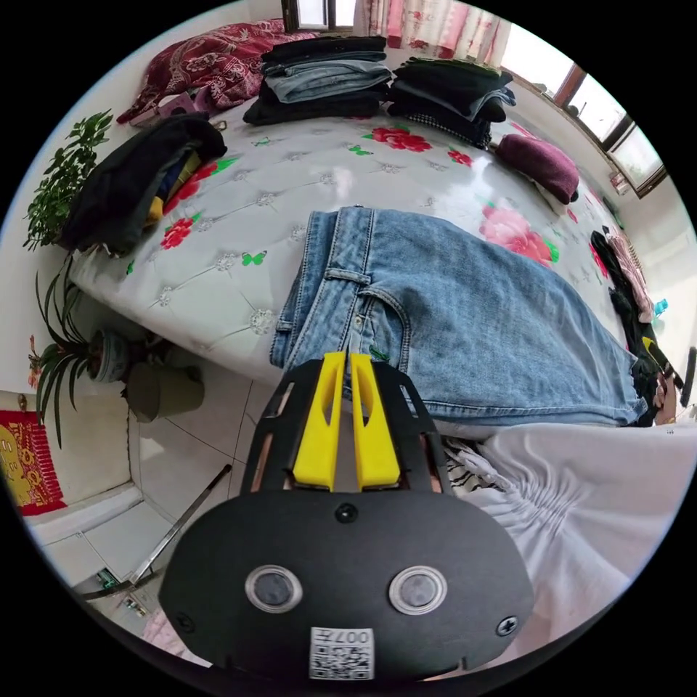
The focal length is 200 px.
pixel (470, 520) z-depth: 4 cm.
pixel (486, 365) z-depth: 22 cm.
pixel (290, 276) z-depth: 24 cm.
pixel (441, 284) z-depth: 22 cm.
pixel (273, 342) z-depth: 22 cm.
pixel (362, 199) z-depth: 26 cm.
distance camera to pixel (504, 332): 23 cm.
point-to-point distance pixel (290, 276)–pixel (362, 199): 17 cm.
